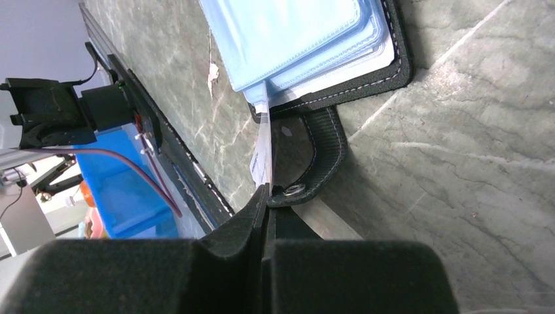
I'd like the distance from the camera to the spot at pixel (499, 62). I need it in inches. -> About 2.7 inches.
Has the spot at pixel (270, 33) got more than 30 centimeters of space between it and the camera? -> No.
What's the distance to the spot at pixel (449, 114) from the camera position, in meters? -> About 0.083 meters.
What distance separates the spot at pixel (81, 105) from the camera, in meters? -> About 0.392 meters.
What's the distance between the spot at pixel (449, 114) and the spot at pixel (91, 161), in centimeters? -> About 67.8 centimeters.
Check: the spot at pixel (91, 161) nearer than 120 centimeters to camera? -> Yes.
